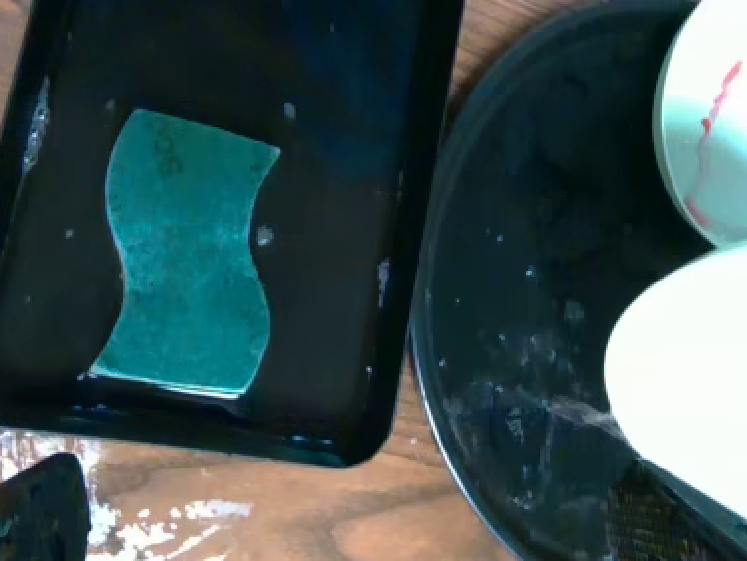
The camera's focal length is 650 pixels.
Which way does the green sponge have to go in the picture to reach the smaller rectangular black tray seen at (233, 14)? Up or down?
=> Up.
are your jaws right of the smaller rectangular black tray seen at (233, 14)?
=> Yes.
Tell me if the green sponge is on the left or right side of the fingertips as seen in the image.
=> Left.
